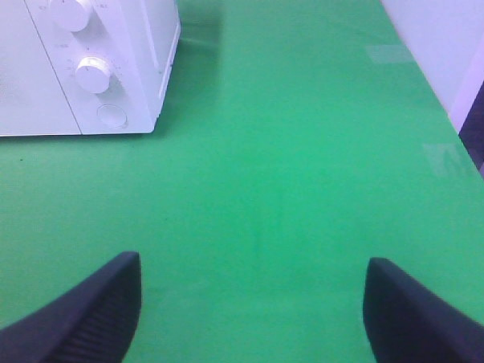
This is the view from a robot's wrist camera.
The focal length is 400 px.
Does aligning the hand with the knob at (70, 15) involve moving right? (Y/N)
=> N
How far does the arm still need to advance before the fingertips are even with the round button at (113, 116) (cm)? No need to be exact. Answer in a sentence.
=> The approach depth from the fingertips to the round button at (113, 116) is about 39 centimetres.
In the wrist-mounted camera's frame, is an up or a down shift needed to point at the knob at (70, 15)? Answer in a sentence.
=> From the wrist cam's viewpoint, getting the tool on the knob at (70, 15) means going up.
